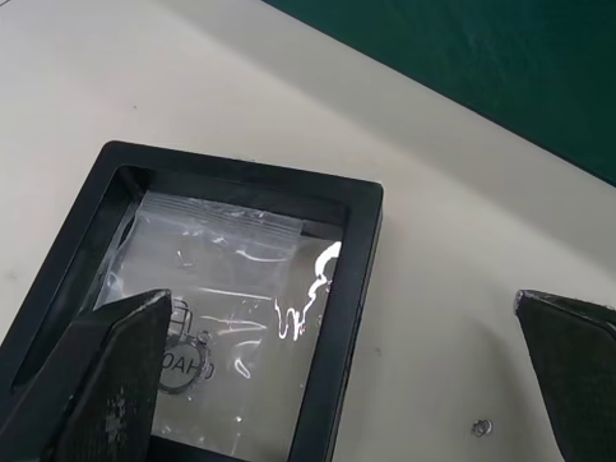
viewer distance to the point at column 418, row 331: 113 millimetres
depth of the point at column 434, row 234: 126 millimetres
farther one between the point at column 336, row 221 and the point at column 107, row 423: the point at column 336, row 221
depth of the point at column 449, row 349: 111 millimetres
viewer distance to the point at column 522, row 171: 135 millimetres
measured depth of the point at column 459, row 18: 125 millimetres
